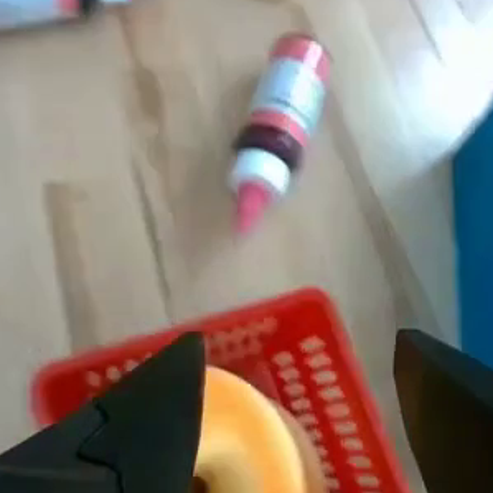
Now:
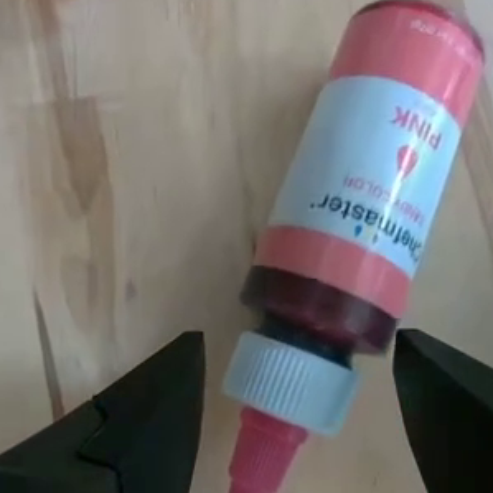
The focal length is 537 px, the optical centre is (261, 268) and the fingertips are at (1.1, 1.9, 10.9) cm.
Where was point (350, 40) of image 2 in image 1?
[275, 46]
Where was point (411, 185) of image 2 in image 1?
[304, 98]
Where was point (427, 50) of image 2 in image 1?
[306, 49]
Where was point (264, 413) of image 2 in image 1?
[255, 176]
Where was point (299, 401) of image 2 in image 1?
[269, 169]
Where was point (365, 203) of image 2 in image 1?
[288, 101]
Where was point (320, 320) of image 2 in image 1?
[275, 139]
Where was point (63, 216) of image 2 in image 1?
[143, 118]
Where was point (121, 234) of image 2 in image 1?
[170, 130]
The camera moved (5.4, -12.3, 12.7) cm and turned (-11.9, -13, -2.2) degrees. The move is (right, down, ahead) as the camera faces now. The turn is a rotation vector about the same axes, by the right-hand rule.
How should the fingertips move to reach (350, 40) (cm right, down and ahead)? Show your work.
In image 1: (275, 46)
Lens distortion: small
Corrected for the turn = (275, 46) rotated by (11.9, 13, 2.2) degrees = (422, -108)
Shift in y = -108 − 40 = -148 px
Pixels from centre = -108 − 268 = -376 px
Depth = (focal length × move down − pixels from centre × move ahead) ÷ shift = (537 × (-12.3) − (-376) × 12.7) ÷ (-148) = (-6605.1 − (-4775.2)) ÷ (-148) = -1829.9 ÷ (-148) = 12.4 cm
Right of the camera = (x − centre x) × depth ÷ focal length = (350 − 261) × 12.4 ÷ 537 = 2.1 cm
Down from the camera = (y − centre y) × depth ÷ focal length = (40 − 268) × 12.4 ÷ 537 = -5.3 cm
From the fingertips = (right, down, depth) − fingertips = (2.1, -5.3, 12.4) − (1.1, 1.9, 10.9) = (1.0, -7.2, 1.5) cm
Between the fingers? no
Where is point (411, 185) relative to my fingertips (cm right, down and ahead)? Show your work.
In image 1: (304, 98)
Lens distortion: small
Corrected for the turn = (304, 98) rotated by (11.9, 13, 2.2) degrees = (452, -44)
Shift in y = -44 − 185 = -229 px
Pixels from centre = -44 − 268 = -312 px
Depth = (focal length × move down − pixels from centre × move ahead) ÷ shift = (537 × (-12.3) − (-312) × 12.7) ÷ (-229) = (-6605.1 − (-3962.4)) ÷ (-229) = -2642.7 ÷ (-229) = 11.5 cm
Right of the camera = (x − centre x) × depth ÷ focal length = (411 − 261) × 11.5 ÷ 537 = 3.2 cm
Down from the camera = (y − centre y) × depth ÷ focal length = (185 − 268) × 11.5 ÷ 537 = -1.8 cm
From the fingertips = (right, down, depth) − fingertips = (3.2, -1.8, 11.5) − (1.1, 1.9, 10.9) = (2.1, -3.7, 0.6) cm
Between the fingers? no
